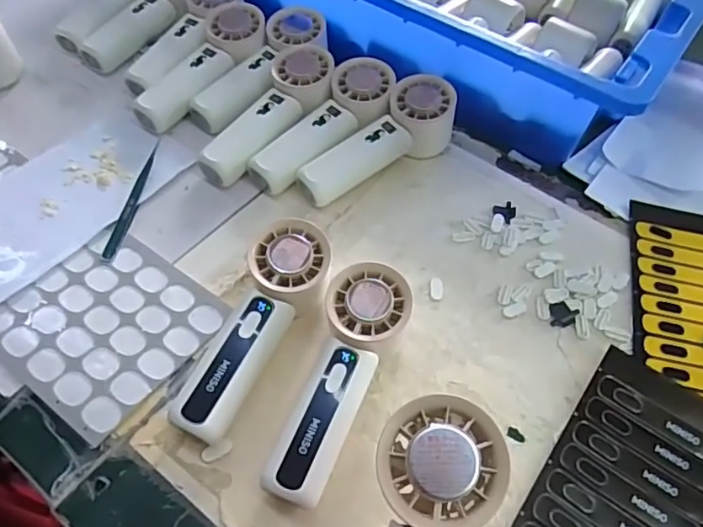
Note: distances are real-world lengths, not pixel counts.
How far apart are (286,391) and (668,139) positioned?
48.4 cm

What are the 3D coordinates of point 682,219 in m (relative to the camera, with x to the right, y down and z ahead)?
(0.303, -0.040, 0.508)

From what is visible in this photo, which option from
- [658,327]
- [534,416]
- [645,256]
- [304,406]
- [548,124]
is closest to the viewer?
[304,406]

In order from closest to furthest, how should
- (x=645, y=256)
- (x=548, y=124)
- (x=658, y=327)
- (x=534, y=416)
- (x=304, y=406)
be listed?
(x=304, y=406) < (x=534, y=416) < (x=658, y=327) < (x=645, y=256) < (x=548, y=124)

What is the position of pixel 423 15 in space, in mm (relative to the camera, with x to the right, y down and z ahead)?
(67, -231, 525)

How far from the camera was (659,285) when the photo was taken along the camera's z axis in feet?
1.495

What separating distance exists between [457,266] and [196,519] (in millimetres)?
263

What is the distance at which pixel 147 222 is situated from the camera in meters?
0.485

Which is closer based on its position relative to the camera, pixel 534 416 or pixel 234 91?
pixel 534 416

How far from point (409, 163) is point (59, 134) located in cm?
33.7

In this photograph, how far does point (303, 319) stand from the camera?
1.352 feet

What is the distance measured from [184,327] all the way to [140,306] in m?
0.041

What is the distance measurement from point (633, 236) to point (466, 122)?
197 millimetres

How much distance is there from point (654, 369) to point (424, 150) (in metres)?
0.266

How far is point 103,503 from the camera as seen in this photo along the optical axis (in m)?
0.349

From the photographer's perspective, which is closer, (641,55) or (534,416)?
(534,416)

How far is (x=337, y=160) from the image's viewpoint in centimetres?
49.2

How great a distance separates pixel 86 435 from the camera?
0.373 meters

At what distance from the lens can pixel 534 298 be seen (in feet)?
1.453

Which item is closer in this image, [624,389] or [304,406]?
[304,406]

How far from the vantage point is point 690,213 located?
518 mm

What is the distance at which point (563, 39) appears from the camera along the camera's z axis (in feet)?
2.010

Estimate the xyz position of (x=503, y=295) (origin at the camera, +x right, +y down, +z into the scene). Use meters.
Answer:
(0.121, 0.026, 0.444)
